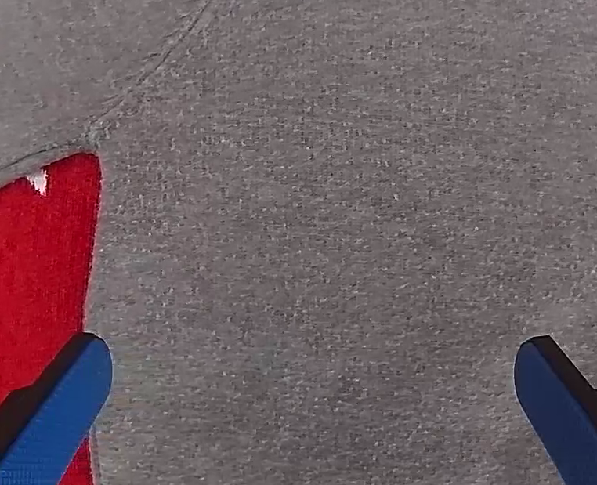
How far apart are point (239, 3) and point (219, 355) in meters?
0.135

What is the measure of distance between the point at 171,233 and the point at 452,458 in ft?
0.415

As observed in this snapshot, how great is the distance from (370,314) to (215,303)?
52 mm

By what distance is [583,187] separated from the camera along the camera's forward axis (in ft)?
0.527

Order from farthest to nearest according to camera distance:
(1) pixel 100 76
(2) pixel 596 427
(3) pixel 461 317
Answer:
(1) pixel 100 76 → (3) pixel 461 317 → (2) pixel 596 427

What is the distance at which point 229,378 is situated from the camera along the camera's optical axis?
163 millimetres

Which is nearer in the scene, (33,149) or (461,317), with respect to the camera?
(461,317)

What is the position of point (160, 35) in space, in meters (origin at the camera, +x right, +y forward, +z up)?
(-0.057, 0.182, 0.084)

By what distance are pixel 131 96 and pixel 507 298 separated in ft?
0.524

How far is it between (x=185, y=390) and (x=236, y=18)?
143 mm

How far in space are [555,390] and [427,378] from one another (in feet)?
0.228

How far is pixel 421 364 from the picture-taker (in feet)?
0.514

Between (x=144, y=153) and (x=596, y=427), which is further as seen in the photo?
(x=144, y=153)

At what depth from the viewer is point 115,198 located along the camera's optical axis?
0.572 ft

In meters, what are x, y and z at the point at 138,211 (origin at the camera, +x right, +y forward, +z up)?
(-0.058, 0.171, 0.010)

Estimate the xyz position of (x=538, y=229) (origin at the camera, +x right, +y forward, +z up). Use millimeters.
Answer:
(86, 160, 3)

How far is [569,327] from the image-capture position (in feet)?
0.507

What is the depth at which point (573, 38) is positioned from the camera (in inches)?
6.48

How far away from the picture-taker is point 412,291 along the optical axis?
159mm

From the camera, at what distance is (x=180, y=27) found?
0.181 m

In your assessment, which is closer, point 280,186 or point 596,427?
point 596,427

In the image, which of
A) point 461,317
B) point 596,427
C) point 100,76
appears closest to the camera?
point 596,427

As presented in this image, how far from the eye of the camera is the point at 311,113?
0.566ft
